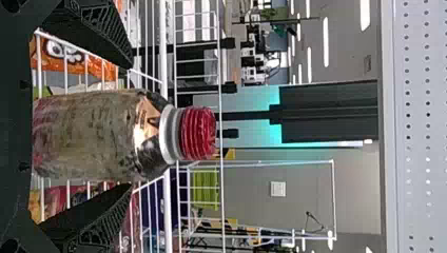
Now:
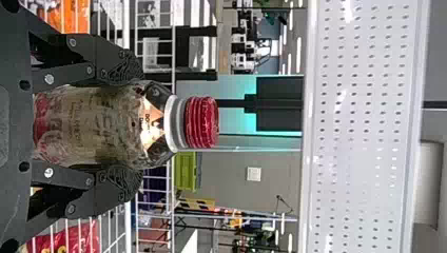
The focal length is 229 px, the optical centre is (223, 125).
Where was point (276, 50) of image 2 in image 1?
[285, 61]
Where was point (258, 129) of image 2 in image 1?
[284, 141]
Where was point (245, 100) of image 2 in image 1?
[269, 111]
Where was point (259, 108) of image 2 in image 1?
[285, 118]
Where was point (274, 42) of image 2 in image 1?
[283, 54]
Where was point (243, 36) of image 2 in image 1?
[252, 49]
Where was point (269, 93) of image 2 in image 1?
[293, 103]
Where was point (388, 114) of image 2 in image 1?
out of view
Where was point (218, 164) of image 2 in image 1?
[240, 180]
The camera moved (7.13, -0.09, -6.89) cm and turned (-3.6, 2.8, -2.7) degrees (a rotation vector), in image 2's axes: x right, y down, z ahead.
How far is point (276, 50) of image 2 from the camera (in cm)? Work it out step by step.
In image 1: (285, 61)
Lens distortion: small
With the camera's turn undone = (285, 61) rotated by (3.6, -2.8, 2.7) degrees = (277, 49)
Shift in x = 277 - 276 = 1 px, too small to triangulate
Depth ≈ 827.0 cm
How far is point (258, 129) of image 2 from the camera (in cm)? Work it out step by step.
In image 1: (284, 141)
Lens distortion: small
With the camera's turn undone = (284, 141) rotated by (3.6, -2.8, 2.7) degrees = (272, 129)
Shift in x = 272 - 258 = 14 px
Pixels from centre = 272 - 223 = 49 px
Depth = (focal length · move right - pixels from centre · move ahead) / shift = (229 · 7.13 - 49 · (-6.89)) / 14 = (1632.77 - (-337.61)) / 14 = 1970.38 / 14 = 140.7 cm
